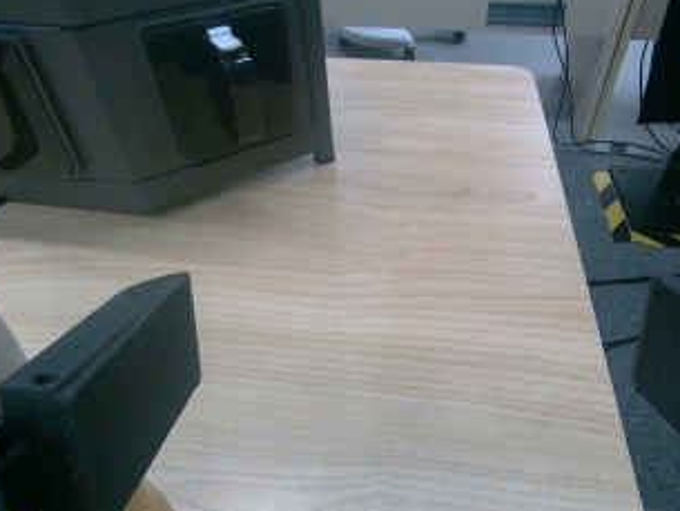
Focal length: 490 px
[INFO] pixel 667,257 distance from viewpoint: 116.7 cm
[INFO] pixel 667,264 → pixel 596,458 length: 118.2 cm
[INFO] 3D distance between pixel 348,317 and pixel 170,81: 17.0 cm
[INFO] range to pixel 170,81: 28.6 cm
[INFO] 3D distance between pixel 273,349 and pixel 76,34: 19.2 cm
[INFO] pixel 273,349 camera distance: 25.8 cm
